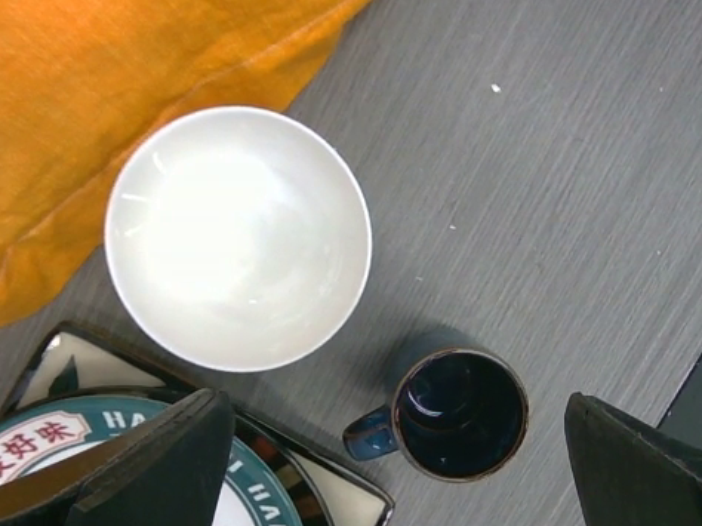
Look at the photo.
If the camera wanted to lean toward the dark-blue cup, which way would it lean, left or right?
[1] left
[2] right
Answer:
[2]
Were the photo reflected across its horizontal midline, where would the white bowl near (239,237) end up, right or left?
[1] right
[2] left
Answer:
[2]
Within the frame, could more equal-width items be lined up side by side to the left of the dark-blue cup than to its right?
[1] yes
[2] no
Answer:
[1]
